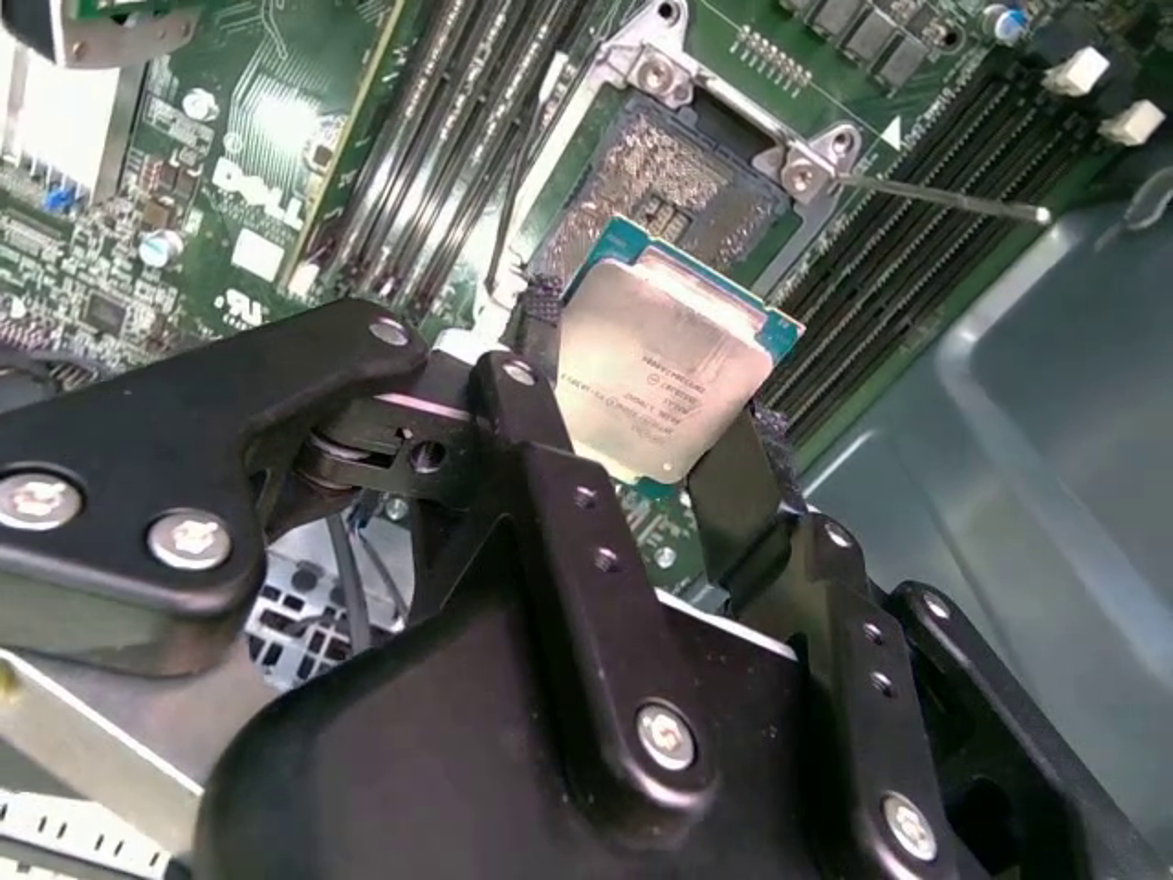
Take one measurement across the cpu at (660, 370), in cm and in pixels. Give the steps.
Physical size ≈ 4.2 cm
Endpoints: (561, 309), (734, 416)
Size in the image = sqrt((734 - 561)^2 + (416 - 309)^2) = 203 px
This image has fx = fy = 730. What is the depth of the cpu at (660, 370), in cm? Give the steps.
Distance from the camera = focal length * physical size / size in the image = 730 * 4.2 / 203 = 15.1 cm
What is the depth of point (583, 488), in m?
0.09
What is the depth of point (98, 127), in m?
0.19
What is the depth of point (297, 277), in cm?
19.5
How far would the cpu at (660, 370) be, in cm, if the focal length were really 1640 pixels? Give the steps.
Distance from the camera = focal length * physical size / size in the image = 1640 * 4.2 / 203 = 33.9 cm
